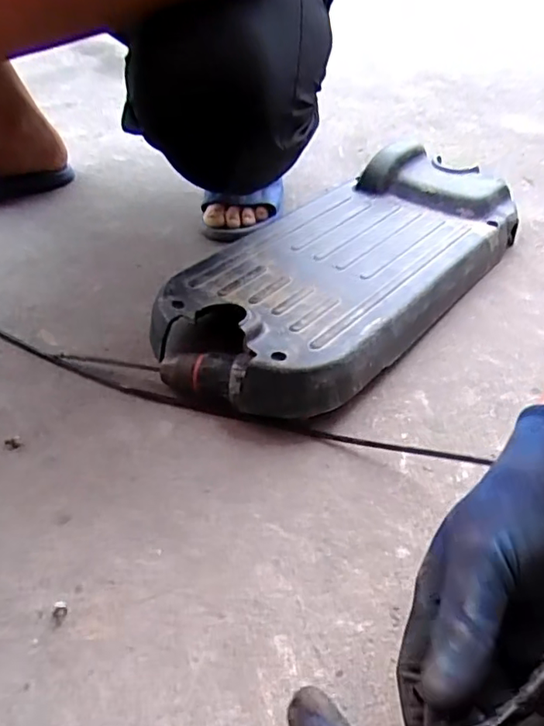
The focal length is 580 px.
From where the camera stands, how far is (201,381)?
0.548m

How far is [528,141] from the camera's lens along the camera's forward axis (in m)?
1.012

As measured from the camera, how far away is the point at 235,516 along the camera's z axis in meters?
0.482

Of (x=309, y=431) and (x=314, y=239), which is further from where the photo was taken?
(x=314, y=239)

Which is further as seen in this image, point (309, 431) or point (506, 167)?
point (506, 167)

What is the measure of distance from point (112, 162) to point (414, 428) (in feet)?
2.088

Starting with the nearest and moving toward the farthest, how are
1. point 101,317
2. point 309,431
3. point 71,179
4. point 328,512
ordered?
1. point 328,512
2. point 309,431
3. point 101,317
4. point 71,179

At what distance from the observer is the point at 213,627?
415 mm

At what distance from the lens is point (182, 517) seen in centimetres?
47.6

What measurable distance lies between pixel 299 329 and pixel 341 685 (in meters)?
0.302

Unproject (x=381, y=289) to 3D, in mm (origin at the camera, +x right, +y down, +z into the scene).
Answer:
(115, -77, 613)

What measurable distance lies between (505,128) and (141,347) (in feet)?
2.638

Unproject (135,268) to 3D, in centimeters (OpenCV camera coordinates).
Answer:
(-17.2, -11.9, 73.5)

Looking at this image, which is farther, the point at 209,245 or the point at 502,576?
the point at 209,245

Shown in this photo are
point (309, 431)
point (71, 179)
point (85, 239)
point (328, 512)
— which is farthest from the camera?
point (71, 179)

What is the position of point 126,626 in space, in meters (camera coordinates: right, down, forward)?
(-0.102, 0.186, 0.411)

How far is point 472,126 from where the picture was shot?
106.6cm

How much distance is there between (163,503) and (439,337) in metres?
0.347

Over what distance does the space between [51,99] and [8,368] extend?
0.734 metres

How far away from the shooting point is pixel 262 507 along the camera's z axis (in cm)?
48.8

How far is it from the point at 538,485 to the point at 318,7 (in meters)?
0.480

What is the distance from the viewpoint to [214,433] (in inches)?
21.55

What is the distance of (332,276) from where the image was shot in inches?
24.94
